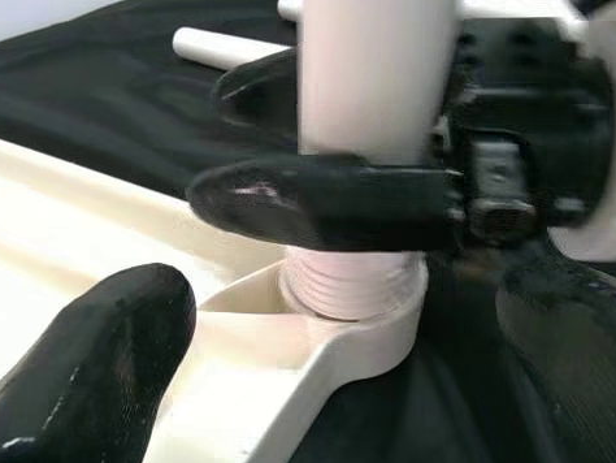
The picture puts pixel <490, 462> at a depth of 0.162m.
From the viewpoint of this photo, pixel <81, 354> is 0.064m away.
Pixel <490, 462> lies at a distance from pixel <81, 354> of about 0.143m.
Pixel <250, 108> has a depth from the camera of 0.189m.
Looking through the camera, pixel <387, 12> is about 0.105m away.
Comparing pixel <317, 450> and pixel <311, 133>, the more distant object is pixel <317, 450>.
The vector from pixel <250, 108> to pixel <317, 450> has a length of 0.119m.
